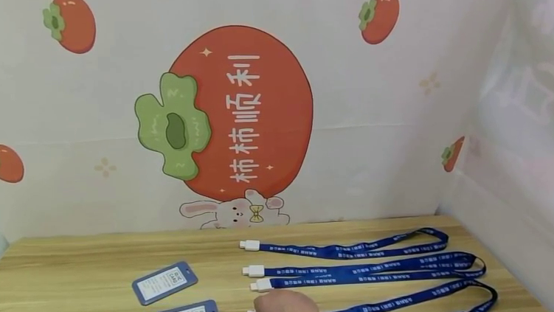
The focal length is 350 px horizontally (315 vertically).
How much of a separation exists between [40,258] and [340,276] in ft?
1.97

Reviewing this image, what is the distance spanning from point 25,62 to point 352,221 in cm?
74.4

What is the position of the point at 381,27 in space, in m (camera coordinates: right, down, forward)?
(0.183, -0.252, 0.641)

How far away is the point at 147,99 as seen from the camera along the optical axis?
0.61 meters

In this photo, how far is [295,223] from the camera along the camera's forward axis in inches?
32.10

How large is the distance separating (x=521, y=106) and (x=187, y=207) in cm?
67.8

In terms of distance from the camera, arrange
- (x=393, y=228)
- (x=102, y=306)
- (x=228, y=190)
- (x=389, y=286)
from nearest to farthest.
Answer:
(x=102, y=306) < (x=389, y=286) < (x=228, y=190) < (x=393, y=228)

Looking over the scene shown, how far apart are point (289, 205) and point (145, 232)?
32.8 cm

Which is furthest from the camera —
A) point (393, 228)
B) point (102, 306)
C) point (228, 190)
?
point (393, 228)

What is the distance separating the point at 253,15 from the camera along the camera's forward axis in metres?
0.58

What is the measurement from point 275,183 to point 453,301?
0.40m

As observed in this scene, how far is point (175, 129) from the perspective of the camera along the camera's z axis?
0.65 m

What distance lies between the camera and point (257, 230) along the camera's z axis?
0.78m

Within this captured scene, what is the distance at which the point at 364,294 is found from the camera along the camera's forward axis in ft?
2.04

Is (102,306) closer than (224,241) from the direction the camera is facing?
Yes

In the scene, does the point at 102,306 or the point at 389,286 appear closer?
the point at 102,306

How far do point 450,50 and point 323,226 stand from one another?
470 mm

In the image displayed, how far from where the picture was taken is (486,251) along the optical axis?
0.73 metres

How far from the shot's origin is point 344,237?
772mm

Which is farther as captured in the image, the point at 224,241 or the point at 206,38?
the point at 224,241

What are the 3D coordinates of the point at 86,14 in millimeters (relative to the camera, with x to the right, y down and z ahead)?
(-289, -239, 515)

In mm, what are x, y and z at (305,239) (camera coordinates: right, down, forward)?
(61, 204, 758)

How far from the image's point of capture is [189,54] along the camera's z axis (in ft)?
1.92
